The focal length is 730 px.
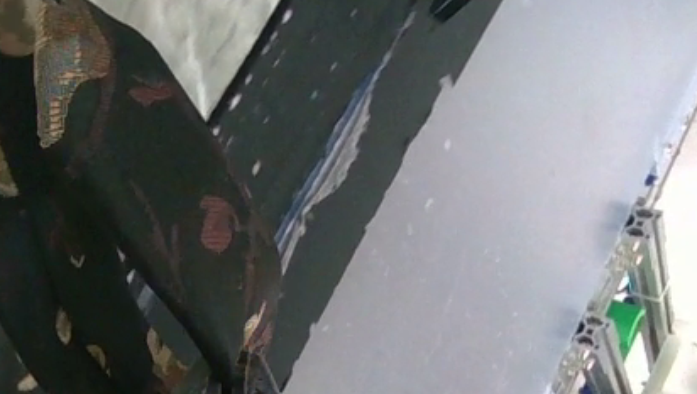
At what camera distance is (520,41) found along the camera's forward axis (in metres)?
0.454

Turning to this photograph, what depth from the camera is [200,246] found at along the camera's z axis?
0.374ft

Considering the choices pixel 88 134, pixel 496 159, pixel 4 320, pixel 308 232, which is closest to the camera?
pixel 88 134

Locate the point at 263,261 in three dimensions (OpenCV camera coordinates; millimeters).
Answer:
(-15, 11, 128)

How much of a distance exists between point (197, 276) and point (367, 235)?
0.256 meters

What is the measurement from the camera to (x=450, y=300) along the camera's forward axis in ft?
1.519

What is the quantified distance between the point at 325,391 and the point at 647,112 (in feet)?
1.512

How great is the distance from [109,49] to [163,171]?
0.062ft

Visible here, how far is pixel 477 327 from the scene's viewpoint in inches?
19.98

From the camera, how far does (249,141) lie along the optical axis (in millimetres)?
288

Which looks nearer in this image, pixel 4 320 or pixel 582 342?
pixel 4 320

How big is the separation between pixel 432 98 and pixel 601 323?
0.417 m

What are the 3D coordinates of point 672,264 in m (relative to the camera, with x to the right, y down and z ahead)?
(0.342, 0.075, 0.816)

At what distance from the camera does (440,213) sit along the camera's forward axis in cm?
42.4

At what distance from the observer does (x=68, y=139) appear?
94mm

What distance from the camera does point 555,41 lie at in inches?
19.58

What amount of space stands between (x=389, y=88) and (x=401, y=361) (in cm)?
16.7

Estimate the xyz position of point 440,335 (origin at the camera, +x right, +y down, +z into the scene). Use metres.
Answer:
(0.057, 0.088, 0.464)

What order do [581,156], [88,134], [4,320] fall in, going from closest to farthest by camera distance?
[88,134] → [4,320] → [581,156]

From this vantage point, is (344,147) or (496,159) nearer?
(344,147)

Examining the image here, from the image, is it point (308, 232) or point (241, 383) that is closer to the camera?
point (241, 383)

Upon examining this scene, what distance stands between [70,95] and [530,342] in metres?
0.552

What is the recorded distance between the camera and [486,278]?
0.498m
